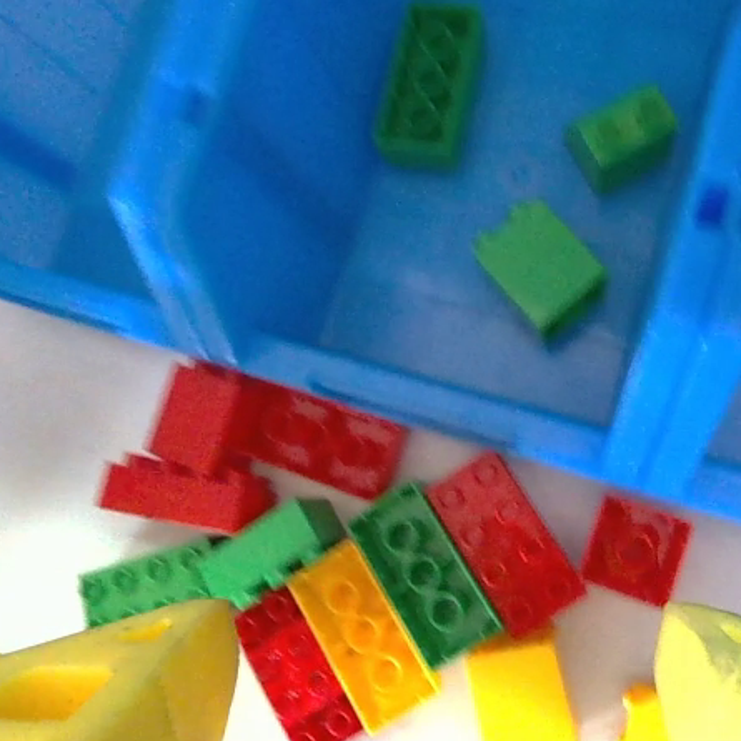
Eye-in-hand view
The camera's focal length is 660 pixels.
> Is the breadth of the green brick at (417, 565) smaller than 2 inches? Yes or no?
Yes.
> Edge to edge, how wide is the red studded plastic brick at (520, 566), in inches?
About 1.2 inches.
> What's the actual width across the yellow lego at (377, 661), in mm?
About 31 millimetres.
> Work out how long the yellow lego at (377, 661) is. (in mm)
About 64 millimetres.
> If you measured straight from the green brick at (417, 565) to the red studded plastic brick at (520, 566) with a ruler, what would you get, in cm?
About 3.9 centimetres.
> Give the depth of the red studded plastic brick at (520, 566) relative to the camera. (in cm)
About 23.6 centimetres.
